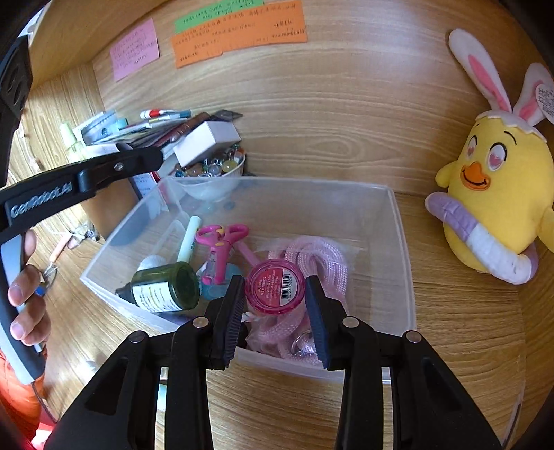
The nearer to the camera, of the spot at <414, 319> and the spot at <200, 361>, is the spot at <200, 361>.
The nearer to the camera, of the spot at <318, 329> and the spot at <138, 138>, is the spot at <318, 329>.
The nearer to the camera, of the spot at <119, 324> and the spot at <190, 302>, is the spot at <190, 302>.
